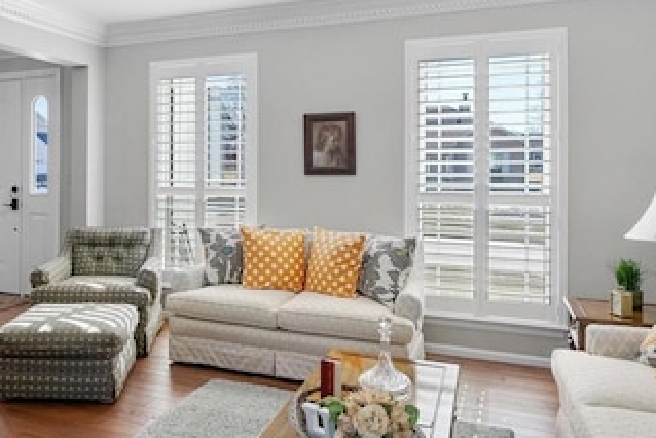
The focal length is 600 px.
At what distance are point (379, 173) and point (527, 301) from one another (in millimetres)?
1323

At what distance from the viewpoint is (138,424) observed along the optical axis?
312 cm

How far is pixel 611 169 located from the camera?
4357 mm

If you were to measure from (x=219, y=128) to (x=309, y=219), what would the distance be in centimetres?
111

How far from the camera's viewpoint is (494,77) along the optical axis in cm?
444

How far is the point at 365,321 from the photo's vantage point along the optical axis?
149 inches

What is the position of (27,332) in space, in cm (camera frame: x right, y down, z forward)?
(-171, 65, 322)

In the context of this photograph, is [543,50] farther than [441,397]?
Yes

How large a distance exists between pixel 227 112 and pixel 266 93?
39 cm

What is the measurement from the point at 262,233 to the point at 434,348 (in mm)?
1511

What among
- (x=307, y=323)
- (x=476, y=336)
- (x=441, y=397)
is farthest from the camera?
(x=476, y=336)

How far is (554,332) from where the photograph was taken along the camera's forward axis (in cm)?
449

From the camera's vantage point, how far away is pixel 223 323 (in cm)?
399

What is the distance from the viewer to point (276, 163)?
4939 millimetres

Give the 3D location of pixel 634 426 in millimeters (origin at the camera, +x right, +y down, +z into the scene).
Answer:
(1004, 691, 2350)

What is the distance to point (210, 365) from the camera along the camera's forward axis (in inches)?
159

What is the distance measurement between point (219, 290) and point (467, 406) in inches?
66.6

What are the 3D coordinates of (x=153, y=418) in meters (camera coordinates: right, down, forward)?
(-0.95, 1.07, 3.20)

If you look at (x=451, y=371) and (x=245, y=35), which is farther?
(x=245, y=35)

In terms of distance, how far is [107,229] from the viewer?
4.86 m

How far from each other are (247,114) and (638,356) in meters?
3.14

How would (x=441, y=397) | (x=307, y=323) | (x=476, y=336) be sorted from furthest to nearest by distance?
1. (x=476, y=336)
2. (x=307, y=323)
3. (x=441, y=397)

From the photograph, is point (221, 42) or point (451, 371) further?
point (221, 42)
